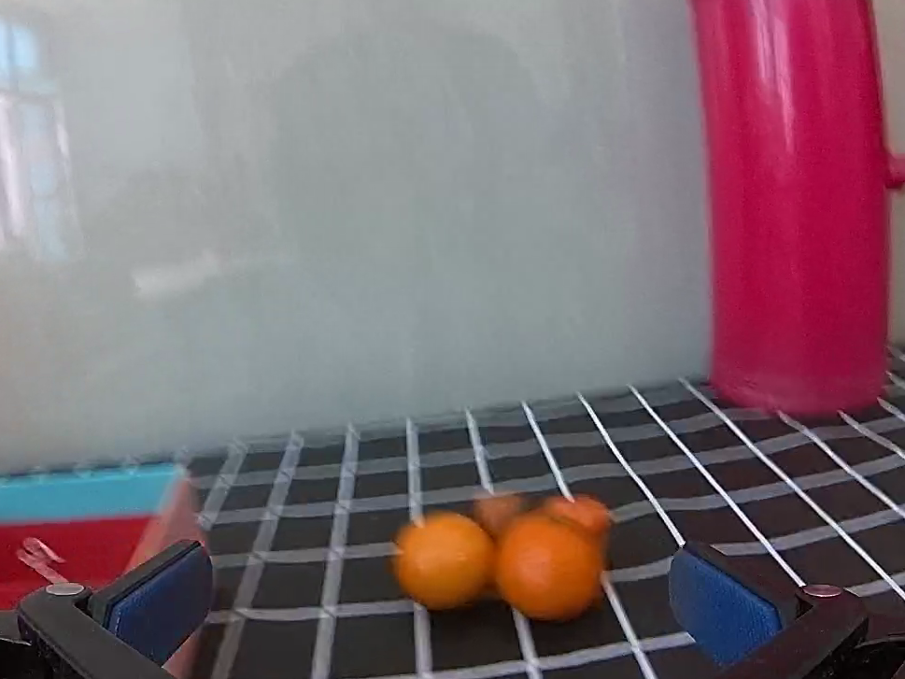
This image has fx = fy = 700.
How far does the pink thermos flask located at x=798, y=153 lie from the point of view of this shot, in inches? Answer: Around 14.4 inches.
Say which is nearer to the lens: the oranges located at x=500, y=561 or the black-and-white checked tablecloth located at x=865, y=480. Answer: The oranges, by the look of it.
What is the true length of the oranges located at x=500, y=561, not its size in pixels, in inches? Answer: That's around 3.2 inches.
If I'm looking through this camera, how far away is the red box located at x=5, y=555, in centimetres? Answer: Around 29.2 centimetres.
